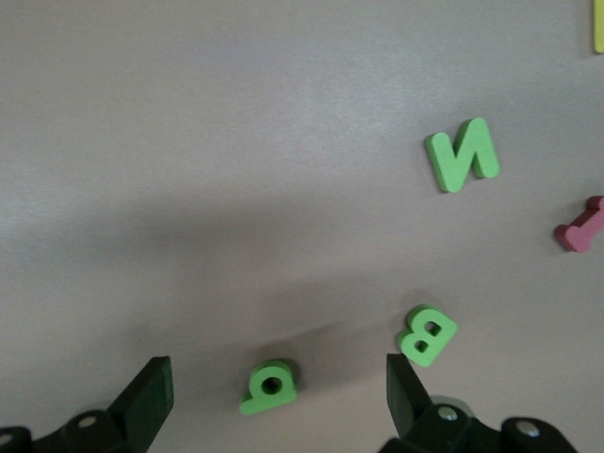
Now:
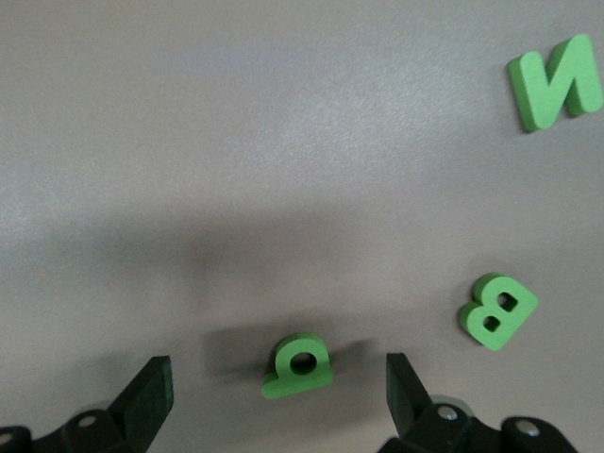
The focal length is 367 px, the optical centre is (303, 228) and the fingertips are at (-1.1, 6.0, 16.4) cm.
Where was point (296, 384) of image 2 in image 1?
[267, 402]
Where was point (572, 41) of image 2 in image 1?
[472, 122]
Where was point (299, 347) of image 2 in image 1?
[269, 373]
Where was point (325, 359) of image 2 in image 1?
[289, 382]
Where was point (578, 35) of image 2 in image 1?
[476, 117]
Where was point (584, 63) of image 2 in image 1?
[482, 139]
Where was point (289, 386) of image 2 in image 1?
[261, 403]
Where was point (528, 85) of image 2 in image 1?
[439, 158]
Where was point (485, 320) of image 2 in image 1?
[416, 343]
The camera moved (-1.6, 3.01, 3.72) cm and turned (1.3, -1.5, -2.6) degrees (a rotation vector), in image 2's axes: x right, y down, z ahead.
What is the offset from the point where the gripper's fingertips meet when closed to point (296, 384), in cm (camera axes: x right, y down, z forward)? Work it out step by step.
Same point in image 1: (267, 402)
Lens distortion: small
Without the rotation = (267, 402) rotated by (-1.3, 1.5, 2.6) degrees = (268, 410)
Parallax in x = 268 - 296 = -28 px
Pixels from centre = 268 - 303 = -35 px
Depth = (focal length · move right - pixels from centre · move ahead) / parallax = (367 · (-1.6) - (-35) · 3.72) / (-28) = (-587.2 - (-130.2)) / (-28) = -457 / (-28) = 16.3 cm
Right of the camera = (x - centre x) · depth / focal length = (296 - 303) · 16.3 / 367 = -0.3 cm
Down from the camera = (y - centre y) · depth / focal length = (384 - 228) · 16.3 / 367 = 6.9 cm
Offset = (right, down, depth) - fingertips = (-0.3, 6.9, 16.3) - (-1.1, 6.0, 16.4) = (0.8, 0.9, -0.1) cm
Would closing now pinch that exact spot? maybe
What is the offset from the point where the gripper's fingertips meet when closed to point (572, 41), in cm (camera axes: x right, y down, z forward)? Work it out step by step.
Same point in image 1: (472, 122)
Lens distortion: small
Without the rotation = (472, 122) rotated by (-1.3, 1.5, 2.6) degrees = (487, 138)
Parallax in y = 138 - 41 = 97 px
Pixels from centre = 138 - 228 = -90 px
Depth = (focal length · move down - pixels from centre · move ahead) / parallax = (367 · 3.01 - (-90) · 3.72) / 97 = (1104.67 - (-334.8)) / 97 = 1439.47 / 97 = 14.8 cm
Right of the camera ≈ 11.0 cm
Down from the camera ≈ -7.6 cm
Offset = (right, down, depth) - fingertips = (11.0, -7.6, 14.8) - (-1.1, 6.0, 16.4) = (12.1, -13.6, -1.6) cm
Would closing now pinch that exact spot? no
